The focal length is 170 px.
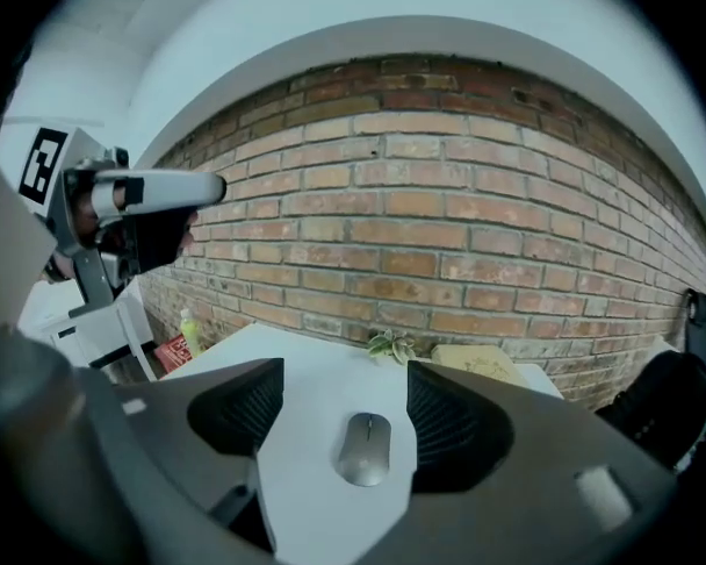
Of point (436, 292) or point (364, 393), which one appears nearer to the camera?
point (364, 393)

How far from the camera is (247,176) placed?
15.51 inches

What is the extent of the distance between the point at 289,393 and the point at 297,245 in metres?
0.315

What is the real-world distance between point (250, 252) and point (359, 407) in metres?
0.461

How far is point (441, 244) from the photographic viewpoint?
12.57 inches

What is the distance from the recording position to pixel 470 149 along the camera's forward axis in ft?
0.845

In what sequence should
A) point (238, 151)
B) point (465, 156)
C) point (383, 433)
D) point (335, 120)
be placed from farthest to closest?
point (238, 151) → point (335, 120) → point (465, 156) → point (383, 433)

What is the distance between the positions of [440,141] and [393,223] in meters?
0.197

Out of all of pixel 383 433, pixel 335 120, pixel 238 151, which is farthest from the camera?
pixel 238 151

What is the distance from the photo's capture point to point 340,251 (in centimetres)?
37.6

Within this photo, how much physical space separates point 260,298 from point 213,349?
19.0cm

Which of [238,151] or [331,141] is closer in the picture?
[331,141]

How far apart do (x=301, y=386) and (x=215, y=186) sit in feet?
1.078

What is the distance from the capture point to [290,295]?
0.441 metres

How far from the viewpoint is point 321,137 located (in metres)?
0.325

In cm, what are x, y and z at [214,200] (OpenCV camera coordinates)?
(-11.0, -6.5, 10.9)

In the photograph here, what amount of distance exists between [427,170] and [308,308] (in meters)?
0.410

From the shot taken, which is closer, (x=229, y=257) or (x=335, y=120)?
(x=335, y=120)

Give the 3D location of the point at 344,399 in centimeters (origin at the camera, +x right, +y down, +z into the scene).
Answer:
(-1.4, 20.3, 27.3)

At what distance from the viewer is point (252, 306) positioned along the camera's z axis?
49.1cm

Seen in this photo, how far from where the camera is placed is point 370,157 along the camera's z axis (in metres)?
0.313

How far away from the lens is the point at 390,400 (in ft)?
0.890

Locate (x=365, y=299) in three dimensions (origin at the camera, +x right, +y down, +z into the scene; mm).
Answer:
(27, 37, 388)
